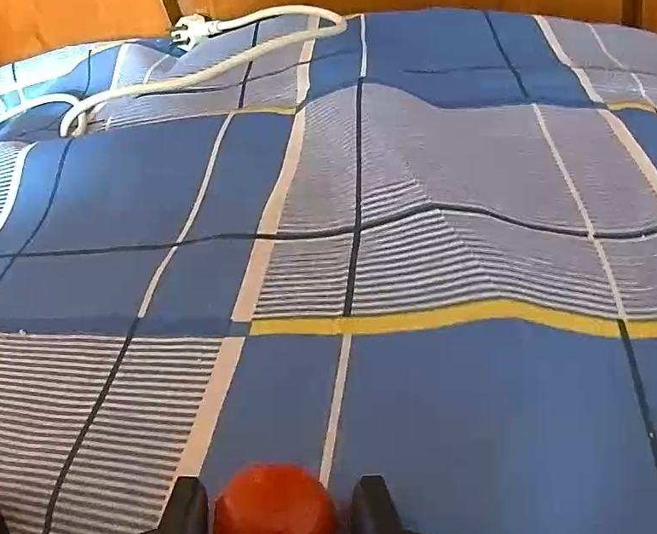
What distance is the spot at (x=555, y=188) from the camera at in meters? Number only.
0.205
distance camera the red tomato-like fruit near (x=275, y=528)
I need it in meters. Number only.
0.096
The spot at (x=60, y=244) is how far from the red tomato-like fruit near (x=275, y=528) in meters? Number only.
0.194
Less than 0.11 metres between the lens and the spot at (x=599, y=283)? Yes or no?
No
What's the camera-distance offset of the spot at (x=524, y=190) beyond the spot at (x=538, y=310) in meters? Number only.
0.049
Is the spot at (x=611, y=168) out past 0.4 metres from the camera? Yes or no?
No
